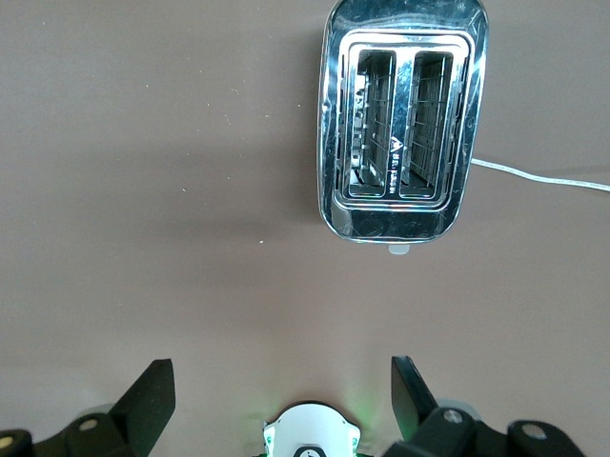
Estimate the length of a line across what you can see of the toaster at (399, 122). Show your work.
True span ~ 15.4 cm
Endpoints: (318, 115), (476, 130)
Span in pixels = sqrt((476 - 318)**2 + (130 - 115)**2) = 159 px
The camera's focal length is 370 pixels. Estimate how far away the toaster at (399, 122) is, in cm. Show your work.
Distance from the camera = focal length * true span / span in pixels = 370 * 15.4 / 159 = 35.8 cm
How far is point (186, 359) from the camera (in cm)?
67.6
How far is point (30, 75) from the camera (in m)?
0.520
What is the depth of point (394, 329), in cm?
64.1
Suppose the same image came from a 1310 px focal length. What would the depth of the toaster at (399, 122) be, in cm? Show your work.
Distance from the camera = focal length * true span / span in pixels = 1310 * 15.4 / 159 = 126.9 cm
